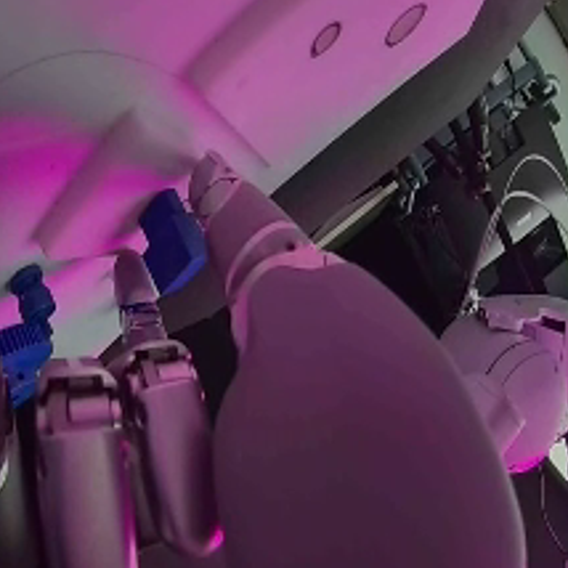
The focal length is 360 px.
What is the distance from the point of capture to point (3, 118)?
61 mm

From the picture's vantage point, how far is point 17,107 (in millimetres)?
62

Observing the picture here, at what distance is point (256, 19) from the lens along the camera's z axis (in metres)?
0.093

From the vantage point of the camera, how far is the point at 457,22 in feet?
0.615

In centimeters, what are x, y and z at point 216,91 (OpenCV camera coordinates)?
(-1.9, -4.7, 10.1)

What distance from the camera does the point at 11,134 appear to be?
0.066 m

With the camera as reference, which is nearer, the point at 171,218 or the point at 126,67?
the point at 126,67

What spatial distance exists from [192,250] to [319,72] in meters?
0.075

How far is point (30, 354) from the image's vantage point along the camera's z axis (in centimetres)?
14.2

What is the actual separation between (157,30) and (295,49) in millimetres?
48

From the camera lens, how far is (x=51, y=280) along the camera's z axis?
0.132m

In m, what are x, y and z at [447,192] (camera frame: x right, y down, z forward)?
(0.645, -0.293, 1.340)

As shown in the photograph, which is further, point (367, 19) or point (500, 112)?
point (500, 112)

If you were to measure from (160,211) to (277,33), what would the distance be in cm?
6.4

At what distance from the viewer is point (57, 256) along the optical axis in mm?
107

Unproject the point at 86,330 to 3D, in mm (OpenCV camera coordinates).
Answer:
(-135, 24, 220)

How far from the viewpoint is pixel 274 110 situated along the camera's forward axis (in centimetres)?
13.6

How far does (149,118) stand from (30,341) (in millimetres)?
108

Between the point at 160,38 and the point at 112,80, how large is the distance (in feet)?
0.049

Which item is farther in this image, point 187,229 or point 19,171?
point 187,229

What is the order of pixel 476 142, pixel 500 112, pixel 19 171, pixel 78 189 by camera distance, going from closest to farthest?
pixel 19 171 < pixel 78 189 < pixel 476 142 < pixel 500 112

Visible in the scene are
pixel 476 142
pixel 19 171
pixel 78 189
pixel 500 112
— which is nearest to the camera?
pixel 19 171

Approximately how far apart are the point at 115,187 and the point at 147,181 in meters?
0.014
